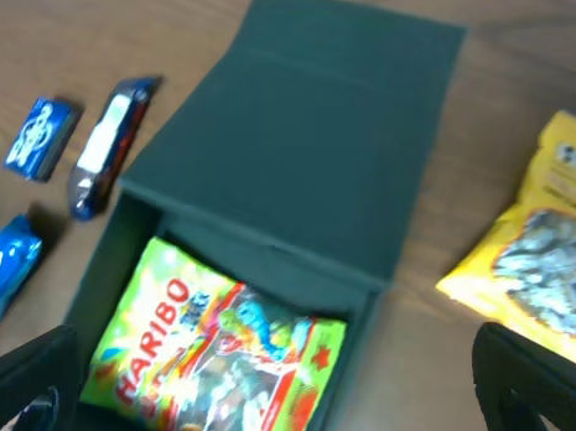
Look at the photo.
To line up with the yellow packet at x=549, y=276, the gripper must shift right.
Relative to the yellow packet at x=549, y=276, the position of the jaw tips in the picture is lower.
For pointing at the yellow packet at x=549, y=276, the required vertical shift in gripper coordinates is down.
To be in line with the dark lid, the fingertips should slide 0.8cm right.
